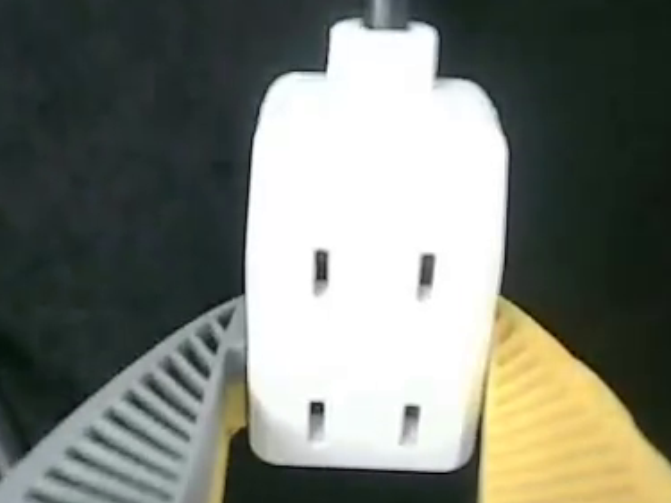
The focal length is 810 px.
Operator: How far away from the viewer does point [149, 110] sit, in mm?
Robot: 111
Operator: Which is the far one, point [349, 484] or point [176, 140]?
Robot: point [349, 484]
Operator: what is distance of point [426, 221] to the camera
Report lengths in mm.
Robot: 93
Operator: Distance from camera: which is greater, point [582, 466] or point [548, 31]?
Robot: point [548, 31]
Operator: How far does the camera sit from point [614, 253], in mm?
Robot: 125
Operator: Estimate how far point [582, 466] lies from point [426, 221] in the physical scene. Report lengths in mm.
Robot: 32
